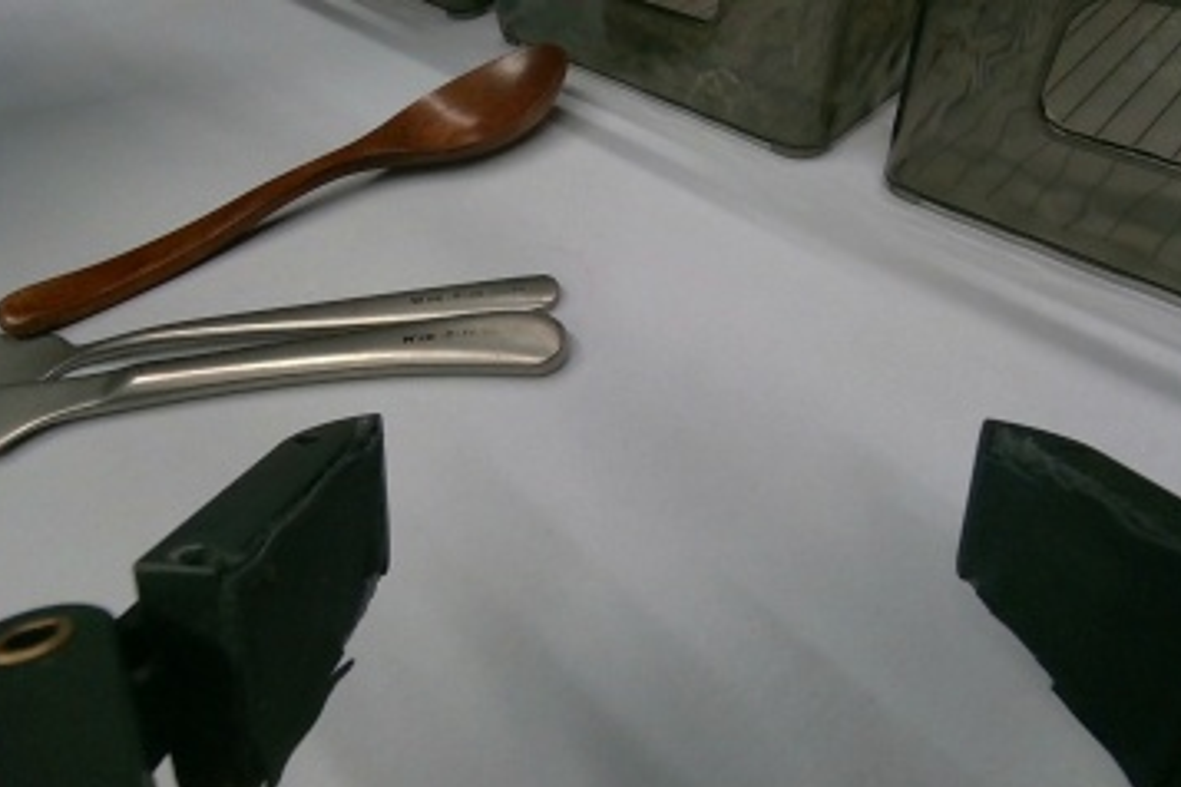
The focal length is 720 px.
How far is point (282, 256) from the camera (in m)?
0.21
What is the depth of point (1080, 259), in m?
0.18
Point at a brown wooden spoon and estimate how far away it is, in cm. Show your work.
Pixel: (478, 114)
Edges: (16, 337), (564, 71)
Apparent size = √((564 - 16)² + (337 - 71)²) = 609 px
Real size ≈ 17.5 cm
Depth = focal length × real size / apparent size = 720 × 17.5 / 609 = 20.7 cm
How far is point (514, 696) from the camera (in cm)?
12.5
